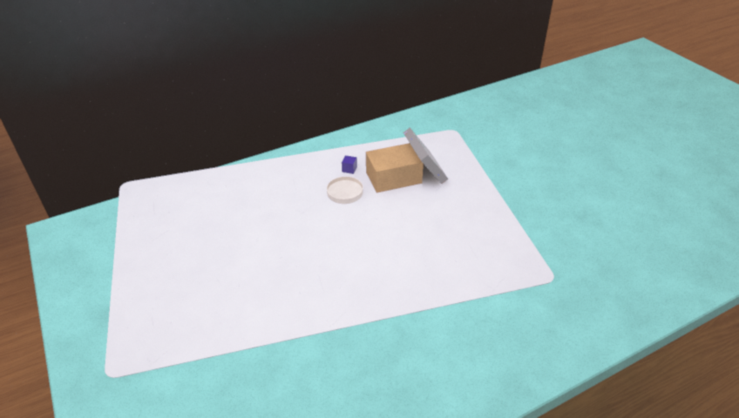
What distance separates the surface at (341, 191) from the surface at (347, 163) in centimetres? 6 cm
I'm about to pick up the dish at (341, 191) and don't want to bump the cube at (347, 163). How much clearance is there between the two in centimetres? 2 cm
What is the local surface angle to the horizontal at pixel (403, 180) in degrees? 90 degrees
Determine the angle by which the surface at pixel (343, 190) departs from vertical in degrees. 90 degrees
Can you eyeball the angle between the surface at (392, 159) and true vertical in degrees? 90 degrees
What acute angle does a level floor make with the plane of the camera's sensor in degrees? 49 degrees
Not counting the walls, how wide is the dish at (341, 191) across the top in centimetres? 6 cm
